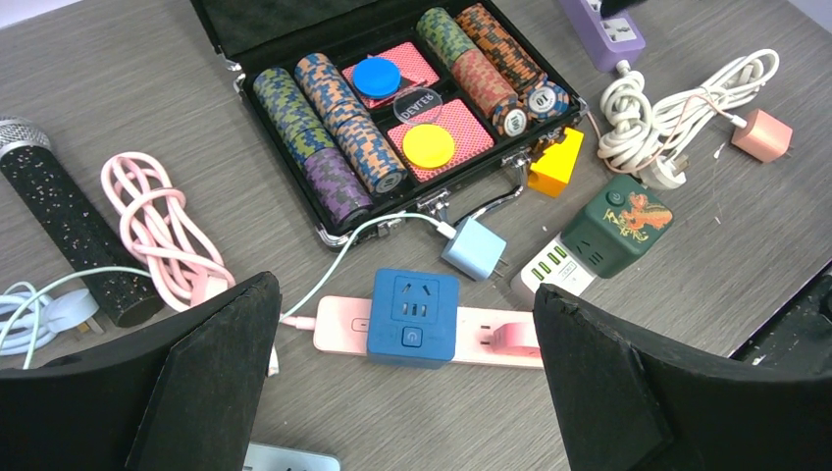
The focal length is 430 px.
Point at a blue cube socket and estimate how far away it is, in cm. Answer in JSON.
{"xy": [411, 336], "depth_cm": 28.0}
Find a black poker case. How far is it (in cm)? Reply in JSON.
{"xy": [264, 31], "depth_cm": 41.9}
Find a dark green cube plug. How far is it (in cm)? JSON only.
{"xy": [622, 221], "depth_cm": 32.0}
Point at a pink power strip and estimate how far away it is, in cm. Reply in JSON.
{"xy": [494, 333], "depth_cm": 32.1}
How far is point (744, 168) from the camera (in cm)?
46.3
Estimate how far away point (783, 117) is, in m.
0.495
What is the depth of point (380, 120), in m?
0.428
